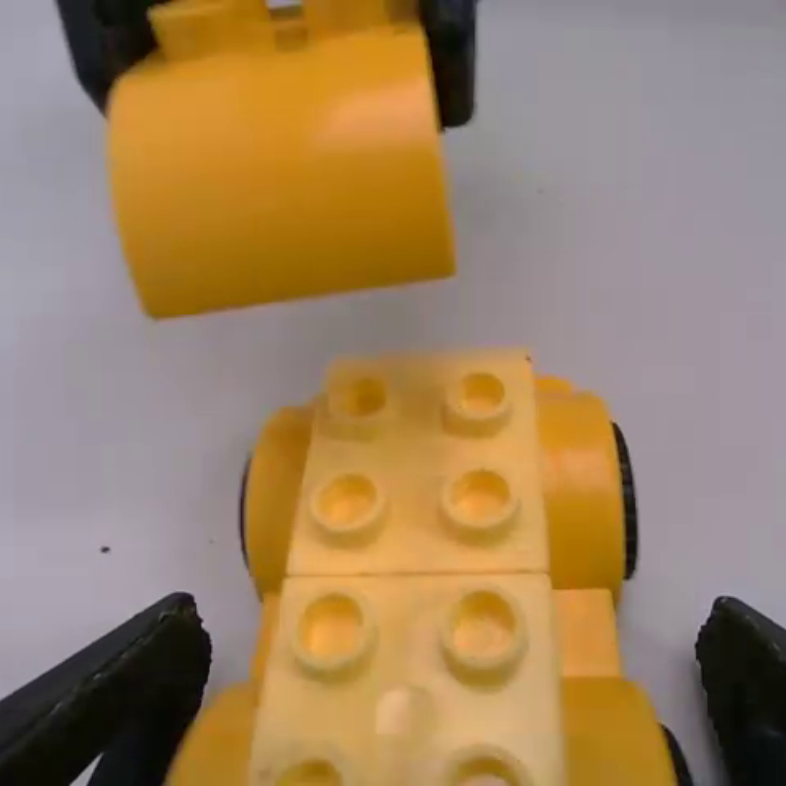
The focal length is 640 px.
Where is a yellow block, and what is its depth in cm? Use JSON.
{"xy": [405, 678], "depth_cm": 6.7}
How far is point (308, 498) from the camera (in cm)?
8.1
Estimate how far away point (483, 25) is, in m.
0.29
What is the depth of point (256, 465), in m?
0.09
